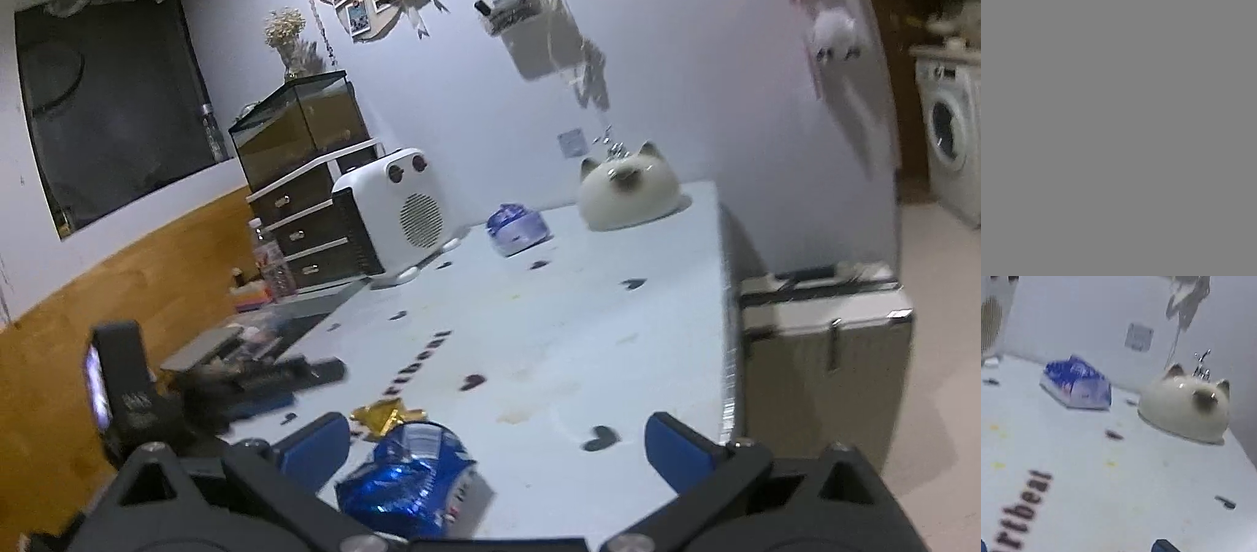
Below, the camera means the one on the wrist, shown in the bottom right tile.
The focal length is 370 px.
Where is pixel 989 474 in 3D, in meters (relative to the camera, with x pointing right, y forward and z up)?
(-0.129, 0.355, -0.059)

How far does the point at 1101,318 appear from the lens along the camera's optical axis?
0.829 meters

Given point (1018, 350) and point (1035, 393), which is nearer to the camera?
point (1035, 393)

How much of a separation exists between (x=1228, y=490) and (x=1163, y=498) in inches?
5.49

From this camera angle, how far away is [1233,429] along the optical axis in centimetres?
88.5

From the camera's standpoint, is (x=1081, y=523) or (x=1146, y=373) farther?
(x=1146, y=373)

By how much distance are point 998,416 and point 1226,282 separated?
0.593 metres

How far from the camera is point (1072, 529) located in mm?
319

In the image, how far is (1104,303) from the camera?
2.687 ft

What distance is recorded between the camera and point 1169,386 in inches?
26.31

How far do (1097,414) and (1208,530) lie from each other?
30.8 cm

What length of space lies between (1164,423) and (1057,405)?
0.194m

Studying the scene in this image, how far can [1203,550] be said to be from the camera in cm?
35.4

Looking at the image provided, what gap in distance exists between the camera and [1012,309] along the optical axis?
2.710 feet

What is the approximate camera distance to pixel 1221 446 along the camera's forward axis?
0.714m

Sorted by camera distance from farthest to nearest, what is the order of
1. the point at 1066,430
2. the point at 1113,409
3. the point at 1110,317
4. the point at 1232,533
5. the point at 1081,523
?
the point at 1110,317 → the point at 1113,409 → the point at 1066,430 → the point at 1232,533 → the point at 1081,523

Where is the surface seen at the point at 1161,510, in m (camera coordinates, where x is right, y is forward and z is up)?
(0.048, 0.403, -0.105)

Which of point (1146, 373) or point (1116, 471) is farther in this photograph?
point (1146, 373)

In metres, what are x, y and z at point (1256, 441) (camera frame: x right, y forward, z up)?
(0.346, 0.890, -0.060)

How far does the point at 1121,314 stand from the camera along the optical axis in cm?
82.4

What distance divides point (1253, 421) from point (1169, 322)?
31.1cm

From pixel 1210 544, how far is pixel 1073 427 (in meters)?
0.272

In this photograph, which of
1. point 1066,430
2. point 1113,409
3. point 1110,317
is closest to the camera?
point 1066,430
